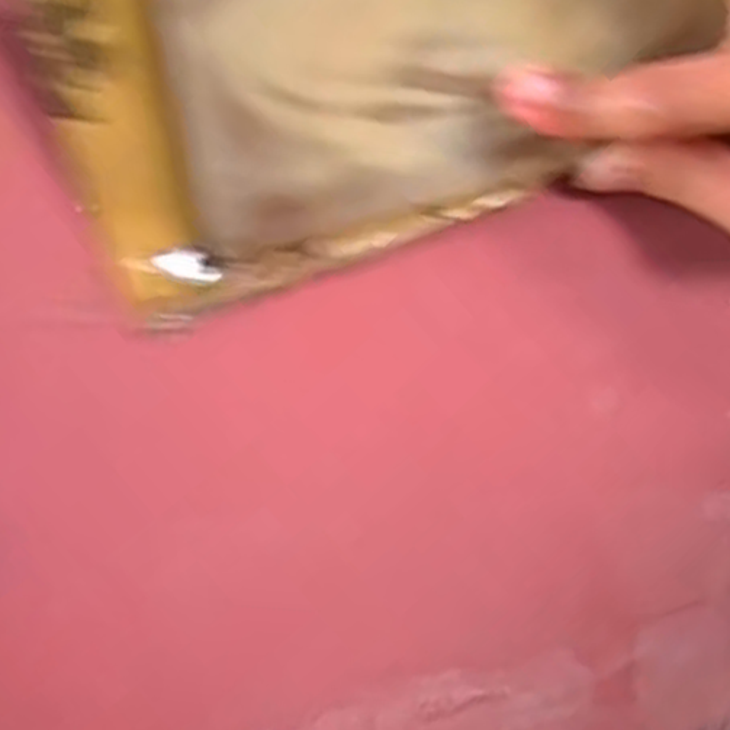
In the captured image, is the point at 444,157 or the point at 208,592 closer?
the point at 444,157

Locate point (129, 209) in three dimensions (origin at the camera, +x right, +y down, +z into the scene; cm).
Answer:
(-6.0, -4.0, 28.4)

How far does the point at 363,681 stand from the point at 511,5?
23.5 cm

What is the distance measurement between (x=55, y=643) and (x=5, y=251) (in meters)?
0.116

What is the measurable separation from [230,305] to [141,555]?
0.268ft

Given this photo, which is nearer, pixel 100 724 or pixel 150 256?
pixel 150 256

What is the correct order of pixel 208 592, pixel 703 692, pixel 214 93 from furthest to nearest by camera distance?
1. pixel 703 692
2. pixel 208 592
3. pixel 214 93

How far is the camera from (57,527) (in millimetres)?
306

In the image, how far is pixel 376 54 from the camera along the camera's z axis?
0.948 ft

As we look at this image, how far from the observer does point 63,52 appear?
265mm

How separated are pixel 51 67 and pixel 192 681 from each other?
194 mm

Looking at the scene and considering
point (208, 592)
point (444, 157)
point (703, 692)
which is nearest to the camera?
point (444, 157)

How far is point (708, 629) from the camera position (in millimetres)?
438

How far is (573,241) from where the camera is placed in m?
0.335

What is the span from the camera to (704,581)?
42.8 cm

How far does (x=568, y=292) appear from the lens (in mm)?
339

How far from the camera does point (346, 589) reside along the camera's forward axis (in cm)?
37.1

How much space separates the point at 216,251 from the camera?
293 mm

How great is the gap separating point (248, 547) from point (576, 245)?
14.0 cm

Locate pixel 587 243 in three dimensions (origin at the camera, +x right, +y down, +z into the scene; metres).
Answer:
(0.070, -0.038, 0.337)

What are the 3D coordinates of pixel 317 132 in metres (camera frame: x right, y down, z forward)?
(-0.013, -0.062, 0.291)

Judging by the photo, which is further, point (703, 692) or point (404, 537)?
point (703, 692)

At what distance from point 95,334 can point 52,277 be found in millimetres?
18
